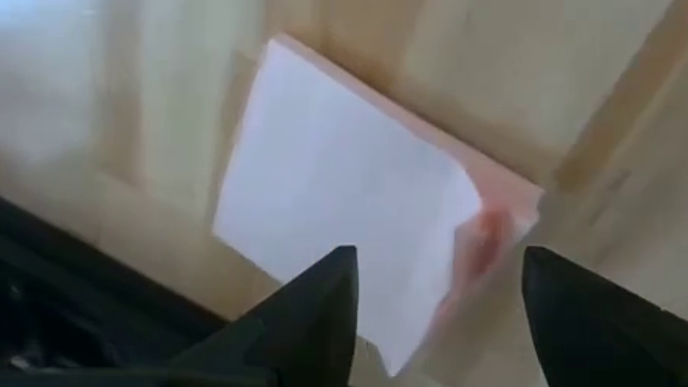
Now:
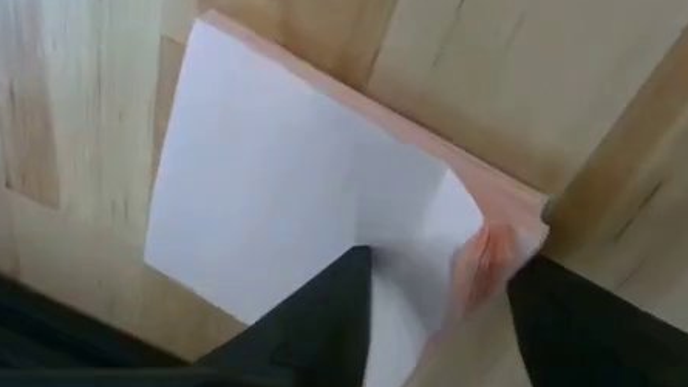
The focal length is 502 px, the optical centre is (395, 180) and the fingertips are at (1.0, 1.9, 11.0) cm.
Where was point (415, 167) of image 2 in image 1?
[432, 162]
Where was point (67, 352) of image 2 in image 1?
[134, 306]
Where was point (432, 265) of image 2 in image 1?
[442, 237]
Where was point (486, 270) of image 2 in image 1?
[485, 245]
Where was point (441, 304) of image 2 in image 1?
[447, 272]
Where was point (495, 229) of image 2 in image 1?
[494, 213]
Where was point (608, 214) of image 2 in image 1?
[585, 198]
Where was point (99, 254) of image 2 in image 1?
[168, 227]
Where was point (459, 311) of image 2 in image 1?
[464, 279]
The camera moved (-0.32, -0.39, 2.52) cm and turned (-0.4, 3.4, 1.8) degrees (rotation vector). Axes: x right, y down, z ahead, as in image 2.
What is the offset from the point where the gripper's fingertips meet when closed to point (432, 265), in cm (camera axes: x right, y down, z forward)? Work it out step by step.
Same point in image 1: (442, 237)
Lens distortion: small
With the camera's turn undone = (442, 237) rotated by (0.4, -3.4, -1.8) degrees = (414, 232)
Parallax in y = 232 - 265 = -33 px
Pixels from centre = 232 - 180 = 52 px
Depth = (focal length * move down - pixels from centre * move ahead) / parallax = (502 * (-0.39) - 52 * 2.52) / (-33) = (-195.78 - 131.04) / (-33) = -326.82 / (-33) = 9.9 cm
Right of the camera = (x - centre x) * depth / focal length = (432 - 395) * 9.9 / 502 = 0.7 cm
Down from the camera = (y - centre y) * depth / focal length = (265 - 180) * 9.9 / 502 = 1.7 cm
Offset = (right, down, depth) - fingertips = (0.7, 1.7, 9.9) - (1.0, 1.9, 11.0) = (-0.3, -0.2, -1.1) cm
If I closed now, would that point be between the fingertips? yes
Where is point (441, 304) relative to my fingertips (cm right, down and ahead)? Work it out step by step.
Same point in image 1: (447, 272)
Lens distortion: small
With the camera's turn undone = (447, 272) rotated by (0.4, -3.4, -1.8) degrees = (420, 267)
Parallax in y = 267 - 304 = -37 px
Pixels from centre = 267 - 180 = 87 px
Depth = (focal length * move down - pixels from centre * move ahead) / parallax = (502 * (-0.39) - 87 * 2.52) / (-37) = (-195.78 - 219.24) / (-37) = -415.02 / (-37) = 11.2 cm
Right of the camera = (x - centre x) * depth / focal length = (441 - 395) * 11.2 / 502 = 1.0 cm
Down from the camera = (y - centre y) * depth / focal length = (304 - 180) * 11.2 / 502 = 2.8 cm
Offset = (right, down, depth) - fingertips = (1.0, 2.8, 11.2) - (1.0, 1.9, 11.0) = (0.0, 0.9, 0.2) cm
If I closed now, would that point be between the fingertips? yes
